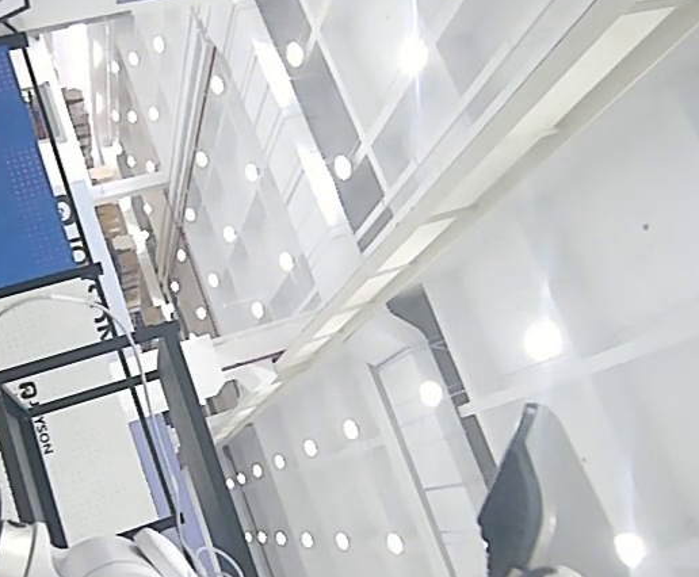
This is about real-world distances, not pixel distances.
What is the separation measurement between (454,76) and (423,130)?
477 millimetres

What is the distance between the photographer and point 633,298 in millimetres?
5834

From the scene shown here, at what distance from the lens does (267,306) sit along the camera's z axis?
6392 mm

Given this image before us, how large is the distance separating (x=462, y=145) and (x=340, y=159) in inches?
40.10

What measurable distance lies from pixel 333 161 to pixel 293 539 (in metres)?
3.721

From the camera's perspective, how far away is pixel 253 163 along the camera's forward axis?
6124 mm

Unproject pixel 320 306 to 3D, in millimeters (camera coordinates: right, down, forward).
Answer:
(-271, 171, 6227)

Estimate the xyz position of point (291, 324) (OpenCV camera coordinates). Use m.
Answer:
(-0.546, 0.340, 6.328)

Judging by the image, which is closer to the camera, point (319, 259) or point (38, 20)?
point (38, 20)

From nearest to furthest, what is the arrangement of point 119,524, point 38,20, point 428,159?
point 119,524 → point 38,20 → point 428,159

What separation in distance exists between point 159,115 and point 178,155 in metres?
0.380

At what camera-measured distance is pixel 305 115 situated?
19.566 ft

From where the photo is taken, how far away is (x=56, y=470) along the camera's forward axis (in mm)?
2966

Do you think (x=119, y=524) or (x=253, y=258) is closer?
(x=119, y=524)

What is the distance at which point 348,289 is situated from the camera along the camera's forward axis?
243.15 inches

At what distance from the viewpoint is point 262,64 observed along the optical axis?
18.711 feet

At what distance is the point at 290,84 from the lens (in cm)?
585.6

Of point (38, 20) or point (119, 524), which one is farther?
point (38, 20)

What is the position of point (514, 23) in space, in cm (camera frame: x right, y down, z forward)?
(120.0, -196.4, 548.7)

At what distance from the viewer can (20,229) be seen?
3328 mm

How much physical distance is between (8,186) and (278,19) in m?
3.082

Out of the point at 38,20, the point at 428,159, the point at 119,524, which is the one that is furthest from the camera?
the point at 428,159

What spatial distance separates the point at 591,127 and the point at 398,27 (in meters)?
1.771
